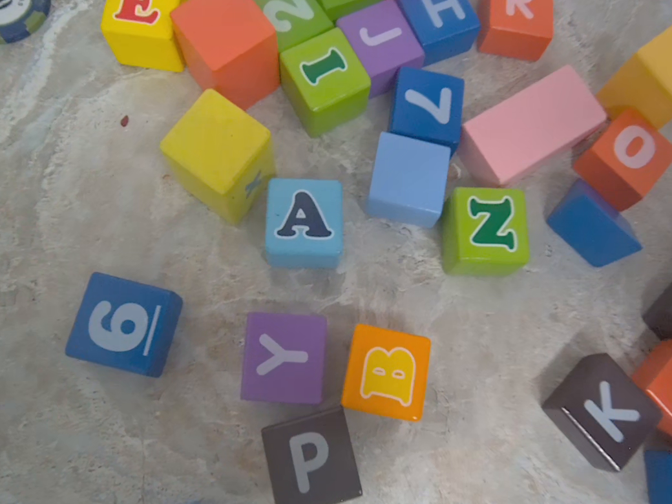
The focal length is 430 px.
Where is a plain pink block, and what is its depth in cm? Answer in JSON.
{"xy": [550, 116], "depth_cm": 17.7}
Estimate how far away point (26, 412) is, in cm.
15.4
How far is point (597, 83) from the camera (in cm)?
20.2
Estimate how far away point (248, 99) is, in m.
0.180
